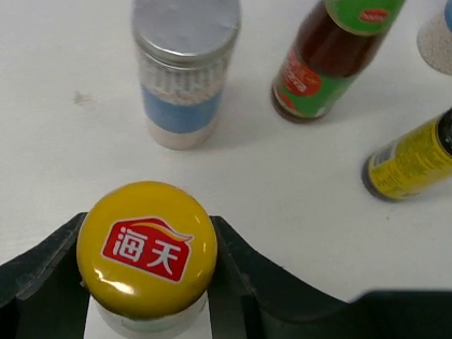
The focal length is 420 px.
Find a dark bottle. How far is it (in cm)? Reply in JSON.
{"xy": [344, 29], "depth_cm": 24.0}
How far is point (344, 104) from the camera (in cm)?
36.0
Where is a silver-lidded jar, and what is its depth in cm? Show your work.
Position in the image: (186, 8)
Endpoints: (138, 56), (230, 56)
Size in the image = 230 - 138 = 92 px
Physical size ≈ 5.0 cm
Distance from the camera = focal length · physical size / size in the image = 420 · 5.0 / 92 = 22.8 cm
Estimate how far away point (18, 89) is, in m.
0.370
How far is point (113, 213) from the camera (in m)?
0.103
